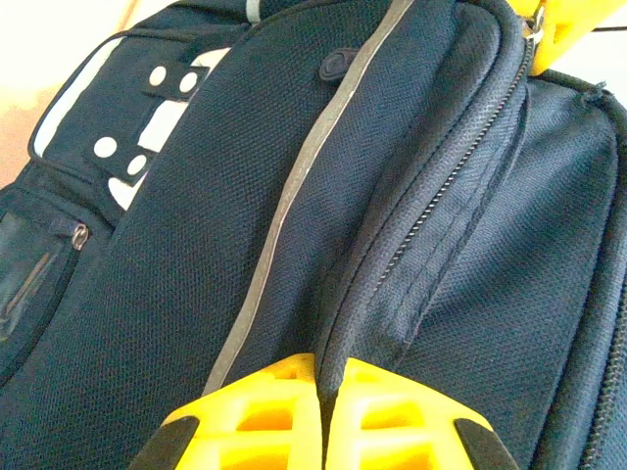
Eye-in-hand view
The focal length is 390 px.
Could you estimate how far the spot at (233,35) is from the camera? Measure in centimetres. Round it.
24 cm.
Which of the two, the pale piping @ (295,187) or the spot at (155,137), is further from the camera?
The spot at (155,137).
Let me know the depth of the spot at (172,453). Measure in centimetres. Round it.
5 cm.
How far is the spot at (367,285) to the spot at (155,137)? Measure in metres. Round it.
0.20 m.
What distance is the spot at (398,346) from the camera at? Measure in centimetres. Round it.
10 cm.
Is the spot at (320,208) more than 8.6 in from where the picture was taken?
No.
